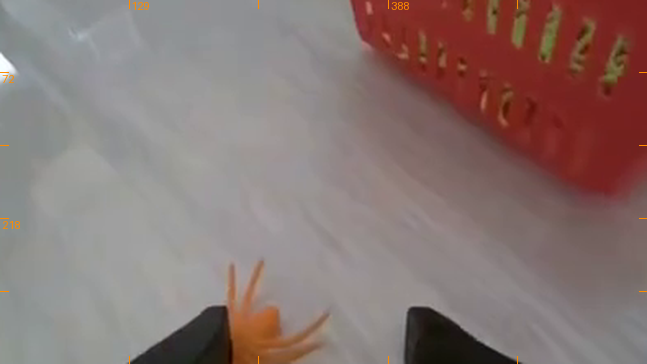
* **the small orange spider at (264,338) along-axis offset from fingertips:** 5 mm
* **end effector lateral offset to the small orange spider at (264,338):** left by 12 mm
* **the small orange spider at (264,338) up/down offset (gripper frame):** down by 5 mm
